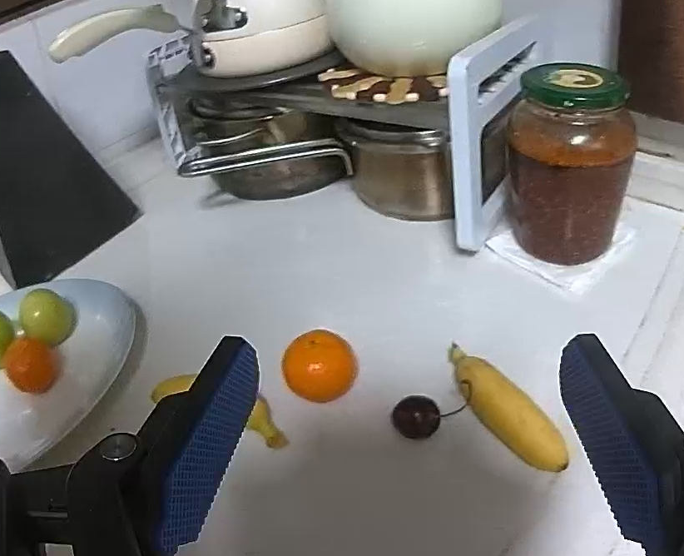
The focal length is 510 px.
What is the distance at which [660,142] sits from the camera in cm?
41.0

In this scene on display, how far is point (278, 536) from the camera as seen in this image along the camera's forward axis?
26.0cm

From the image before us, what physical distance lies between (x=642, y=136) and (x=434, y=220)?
0.733 feet

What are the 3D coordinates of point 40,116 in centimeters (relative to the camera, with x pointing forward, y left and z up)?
(41.8, 29.9, 14.2)

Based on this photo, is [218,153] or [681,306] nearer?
[681,306]

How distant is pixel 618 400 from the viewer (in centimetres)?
8.2

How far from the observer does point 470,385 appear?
0.29 metres

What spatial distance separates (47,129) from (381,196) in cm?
33.9

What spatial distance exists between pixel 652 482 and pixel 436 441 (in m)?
0.24

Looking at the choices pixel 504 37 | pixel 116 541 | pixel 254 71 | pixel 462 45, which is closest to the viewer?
pixel 116 541

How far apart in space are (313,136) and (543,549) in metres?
0.41

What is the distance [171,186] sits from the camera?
2.016 ft

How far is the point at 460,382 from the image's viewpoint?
0.31 m

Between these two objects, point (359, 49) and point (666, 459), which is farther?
point (359, 49)

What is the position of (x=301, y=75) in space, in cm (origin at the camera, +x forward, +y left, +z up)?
(45.0, 4.1, 18.6)

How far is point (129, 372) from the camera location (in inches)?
14.79

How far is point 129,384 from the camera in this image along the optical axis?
14.40 inches
